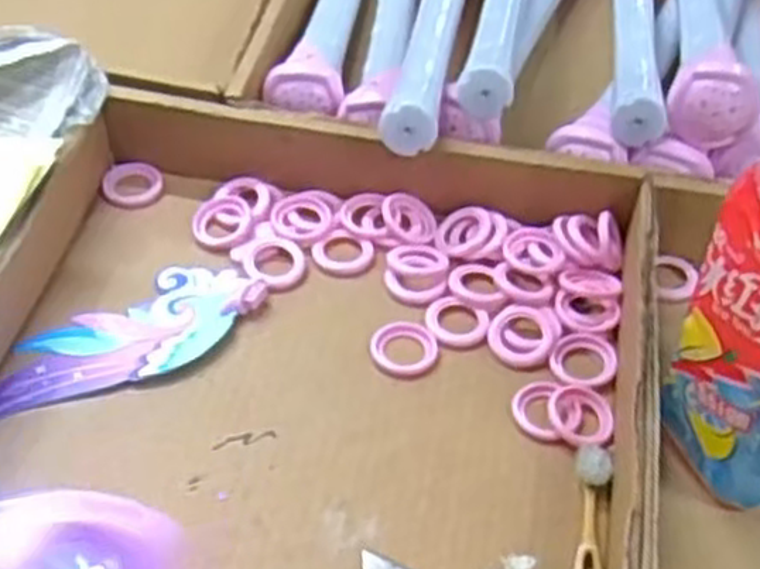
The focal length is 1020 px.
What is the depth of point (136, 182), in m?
0.649
